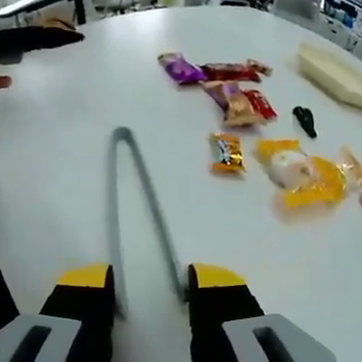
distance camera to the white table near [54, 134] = 0.181 meters
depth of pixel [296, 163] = 0.158 meters
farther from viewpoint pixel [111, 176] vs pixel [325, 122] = pixel [325, 122]
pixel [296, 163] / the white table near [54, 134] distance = 0.215 meters
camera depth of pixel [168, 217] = 0.146 meters
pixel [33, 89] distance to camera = 0.227 meters
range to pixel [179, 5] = 2.830 meters
